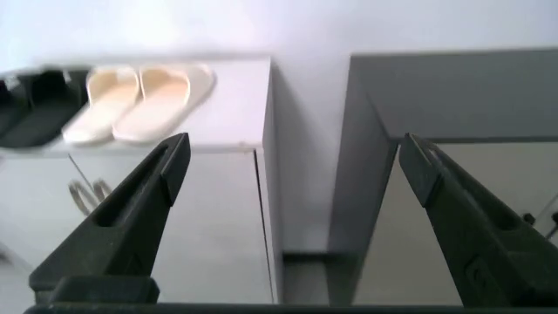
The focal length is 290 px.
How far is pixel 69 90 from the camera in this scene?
1.544ft

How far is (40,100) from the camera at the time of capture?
44.8 cm

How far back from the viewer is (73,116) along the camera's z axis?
0.410 metres

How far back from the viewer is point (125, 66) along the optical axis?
1.726 feet

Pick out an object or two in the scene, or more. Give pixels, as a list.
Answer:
- cream slippers [139,99]

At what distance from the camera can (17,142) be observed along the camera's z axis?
1.198 ft
